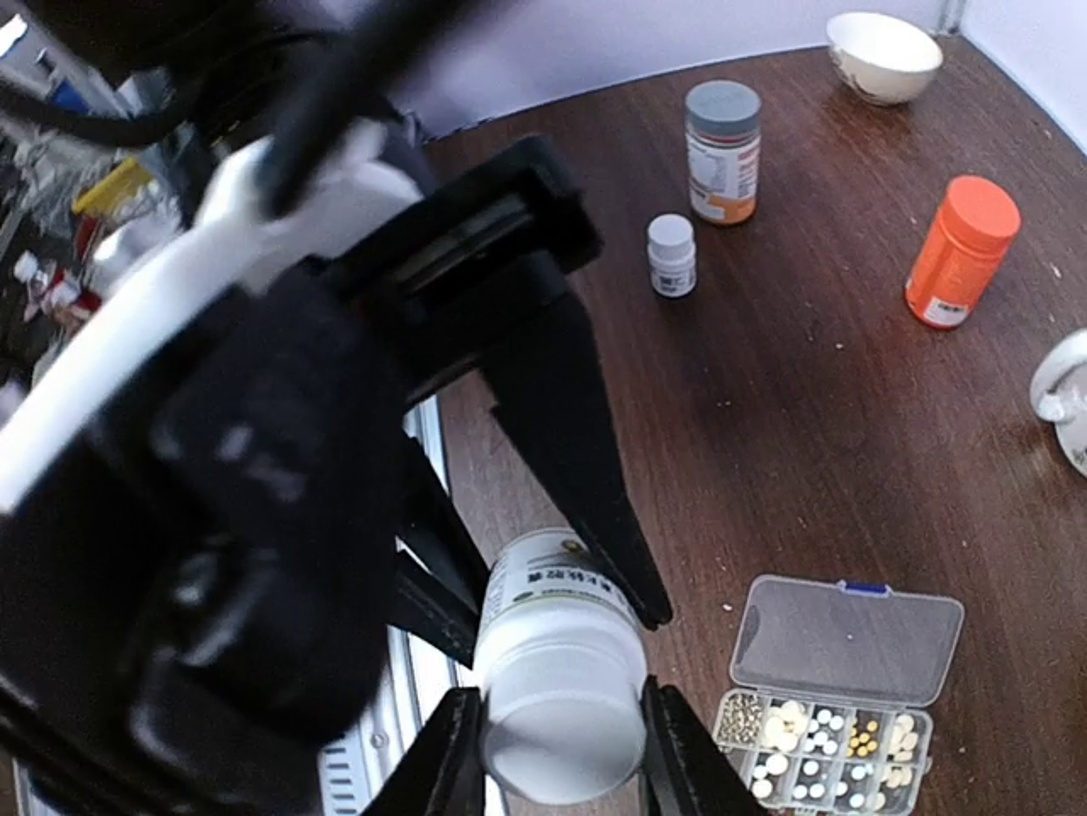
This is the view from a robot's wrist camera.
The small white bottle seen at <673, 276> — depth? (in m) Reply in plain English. In camera coordinates, the small white bottle seen at <673, 276> has a depth of 0.393 metres.
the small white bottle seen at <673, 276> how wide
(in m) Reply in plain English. To fit around the small white bottle seen at <673, 276>, the fingers should spread 0.032 metres.
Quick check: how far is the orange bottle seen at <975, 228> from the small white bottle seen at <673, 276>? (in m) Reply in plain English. A straight line from the orange bottle seen at <975, 228> to the small white bottle seen at <673, 276> would be 0.209 metres long.
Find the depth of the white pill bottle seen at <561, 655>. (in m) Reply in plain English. The image puts the white pill bottle seen at <561, 655> at a depth of 0.089 metres.
